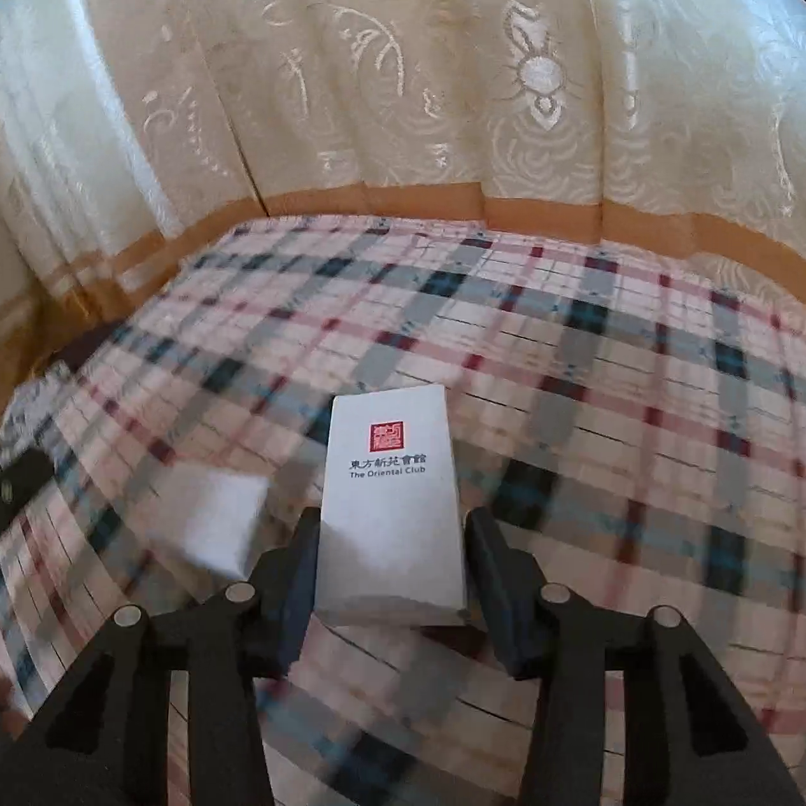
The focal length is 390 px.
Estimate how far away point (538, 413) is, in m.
0.15
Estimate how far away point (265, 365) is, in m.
0.20
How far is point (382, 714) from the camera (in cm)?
9.4
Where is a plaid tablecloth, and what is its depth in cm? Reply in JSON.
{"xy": [612, 386], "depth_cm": 15.1}
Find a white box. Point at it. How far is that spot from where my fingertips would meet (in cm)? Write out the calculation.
Where the fingertips would meet: pixel (397, 524), depth: about 12.9 cm
White box: pixel (389, 487), depth: about 11.2 cm
Forward = object depth - fingertip depth = 11.2 - 12.9 = -1.7 cm
Right of the fingertips: about -0.2 cm
Down from the fingertips: about -1.6 cm
Distance = sqrt(forward^2 + right^2 + down^2) = sqrt((-1.7)^2 + (-0.2)^2 + (-1.6)^2) = 2.3 cm
